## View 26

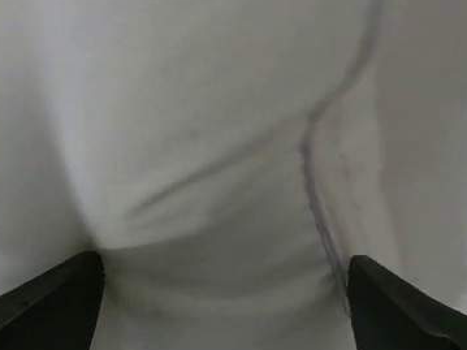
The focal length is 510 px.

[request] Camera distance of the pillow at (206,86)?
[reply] 129 millimetres
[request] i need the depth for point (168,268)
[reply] 146 millimetres
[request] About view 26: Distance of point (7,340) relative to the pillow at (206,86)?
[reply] 73 millimetres
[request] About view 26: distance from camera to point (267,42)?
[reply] 127 millimetres
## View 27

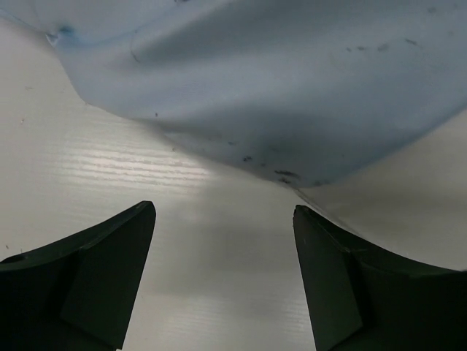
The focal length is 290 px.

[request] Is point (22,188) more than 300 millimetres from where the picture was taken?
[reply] nope
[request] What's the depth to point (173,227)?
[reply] 220 millimetres
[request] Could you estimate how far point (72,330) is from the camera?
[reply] 77 millimetres
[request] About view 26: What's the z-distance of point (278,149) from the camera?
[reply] 135 millimetres
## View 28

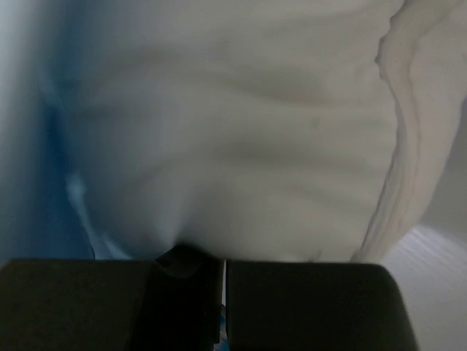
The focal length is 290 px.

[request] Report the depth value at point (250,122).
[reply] 145 millimetres
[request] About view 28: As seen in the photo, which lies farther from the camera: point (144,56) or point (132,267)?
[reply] point (144,56)
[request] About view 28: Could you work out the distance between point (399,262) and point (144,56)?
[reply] 209 millimetres
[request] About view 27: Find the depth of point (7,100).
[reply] 218 millimetres
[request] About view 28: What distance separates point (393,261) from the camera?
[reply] 204 millimetres
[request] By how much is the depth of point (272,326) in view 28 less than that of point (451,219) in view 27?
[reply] 204 millimetres
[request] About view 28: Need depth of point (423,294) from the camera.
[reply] 193 millimetres
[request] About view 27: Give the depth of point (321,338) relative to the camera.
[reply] 103 millimetres
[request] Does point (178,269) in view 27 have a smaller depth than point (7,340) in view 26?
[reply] nope
